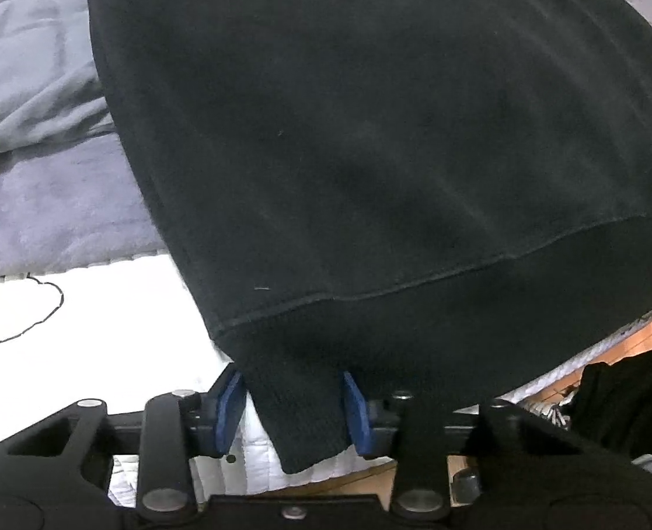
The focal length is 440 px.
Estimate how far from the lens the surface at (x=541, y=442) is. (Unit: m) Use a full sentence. From the viewpoint of this photo, the surface at (x=541, y=442) is 0.084 meters away.
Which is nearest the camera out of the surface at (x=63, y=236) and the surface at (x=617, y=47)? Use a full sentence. The surface at (x=63, y=236) and the surface at (x=617, y=47) differ in depth, and the closer of them is the surface at (x=63, y=236).
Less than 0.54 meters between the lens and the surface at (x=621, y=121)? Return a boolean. True
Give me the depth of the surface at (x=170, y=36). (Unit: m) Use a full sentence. Looking through the camera, the surface at (x=170, y=36) is about 0.169 meters away.
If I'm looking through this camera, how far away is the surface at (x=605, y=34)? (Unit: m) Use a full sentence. The camera is separated from the surface at (x=605, y=34) by 0.299 meters.
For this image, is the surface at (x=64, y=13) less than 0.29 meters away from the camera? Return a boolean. True
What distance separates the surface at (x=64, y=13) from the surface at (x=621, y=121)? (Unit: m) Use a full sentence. Measured in 3D, the distance from the surface at (x=64, y=13) to the surface at (x=621, y=121) is 0.367 meters.
